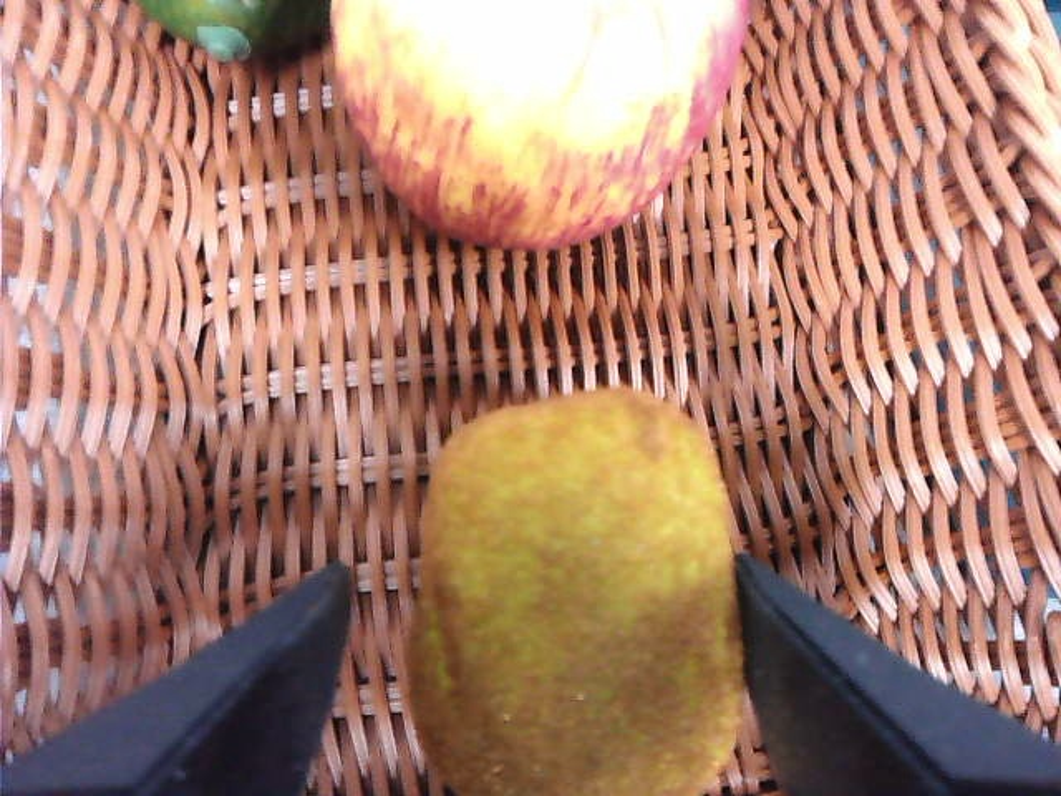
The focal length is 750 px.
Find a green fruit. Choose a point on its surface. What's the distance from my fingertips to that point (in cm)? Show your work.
Where the fingertips would meet: pixel (549, 580), depth ≈ 12.3 cm
Green fruit: pixel (576, 655), depth ≈ 10.6 cm
Forward = object depth - fingertip depth = 10.6 - 12.3 = -1.7 cm
Right of the fingertips ≈ 0.4 cm
Down from the fingertips ≈ 0.7 cm
Distance = sqrt(forward^2 + right^2 + down^2) = sqrt((-1.7)^2 + 0.4^2 + 0.7^2) = 1.9 cm
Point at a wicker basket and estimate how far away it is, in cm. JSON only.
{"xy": [244, 352], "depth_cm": 16.1}
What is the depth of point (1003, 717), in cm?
7.6
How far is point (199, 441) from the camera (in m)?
0.155
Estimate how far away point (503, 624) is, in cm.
10.8
